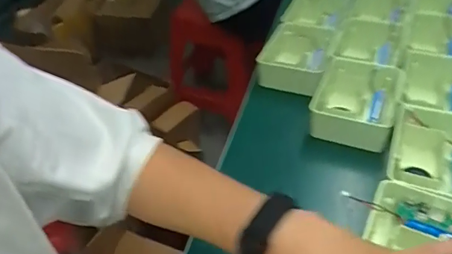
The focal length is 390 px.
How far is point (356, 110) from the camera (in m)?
0.525
